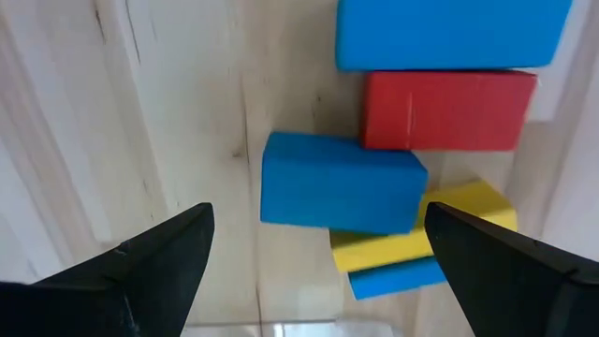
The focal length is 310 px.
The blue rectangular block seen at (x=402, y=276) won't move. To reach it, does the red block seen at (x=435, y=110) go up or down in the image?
down
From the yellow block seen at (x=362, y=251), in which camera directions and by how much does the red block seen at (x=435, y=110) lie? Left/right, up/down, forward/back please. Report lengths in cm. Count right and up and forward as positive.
(2.4, 5.6, -1.6)
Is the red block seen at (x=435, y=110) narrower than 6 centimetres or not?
yes
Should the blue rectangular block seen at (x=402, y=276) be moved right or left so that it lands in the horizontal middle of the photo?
left
